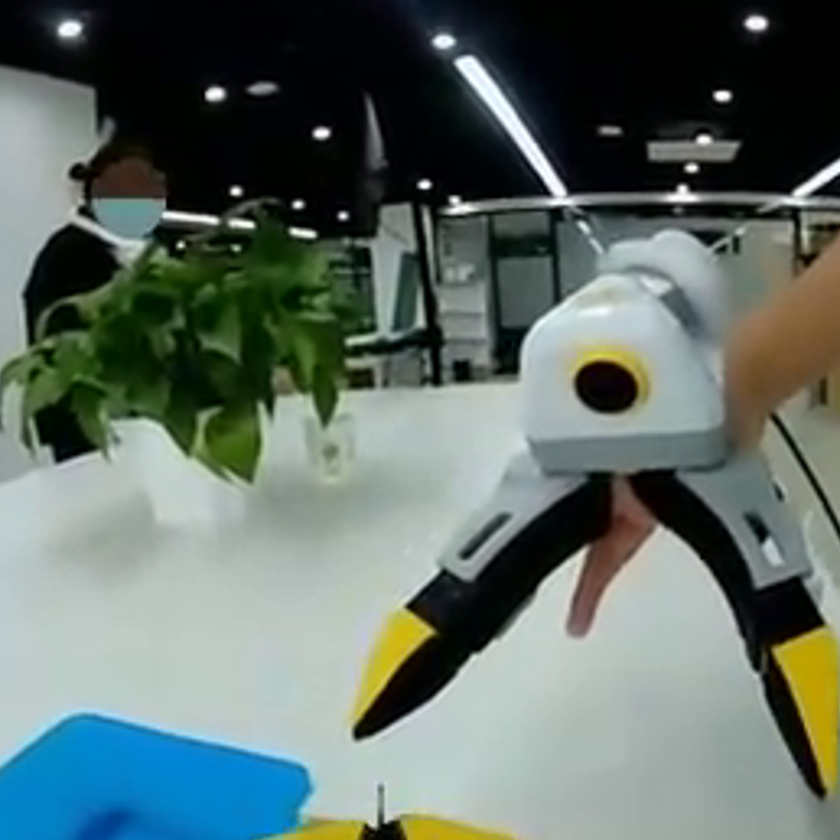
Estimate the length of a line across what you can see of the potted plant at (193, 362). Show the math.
Actual size ~ 32.0 cm
Edge pixels: (94, 445), (325, 254)
Size in pixels = sqrt((325 - 94)**2 + (445 - 254)**2) = 300 px
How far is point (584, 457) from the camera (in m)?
0.249
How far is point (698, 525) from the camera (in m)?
0.230
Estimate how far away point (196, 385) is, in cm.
64.2
